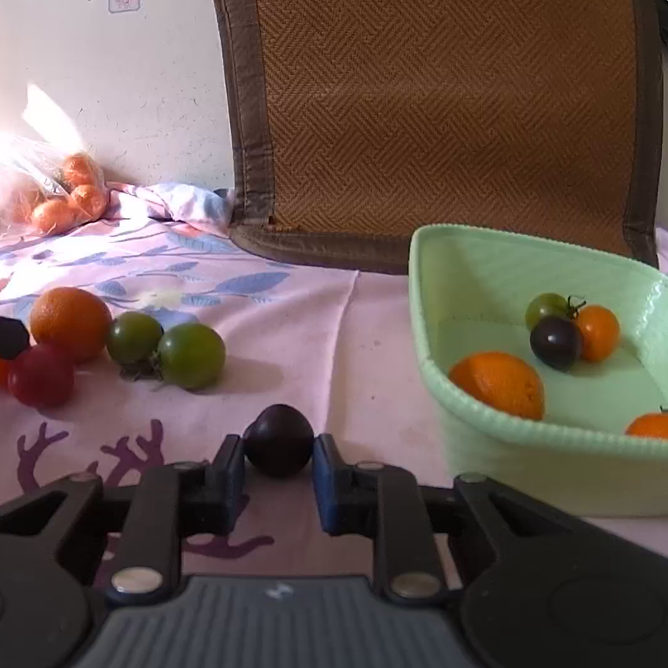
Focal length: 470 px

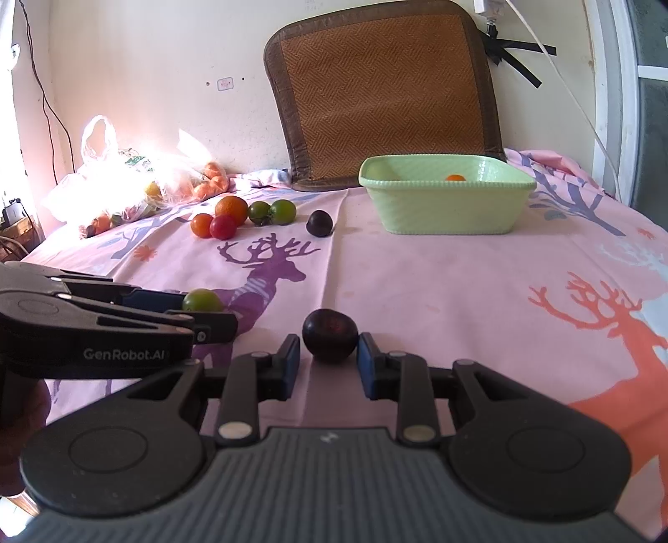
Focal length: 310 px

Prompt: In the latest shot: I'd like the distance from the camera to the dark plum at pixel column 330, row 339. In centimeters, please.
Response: Its depth is about 13.5 centimetres.

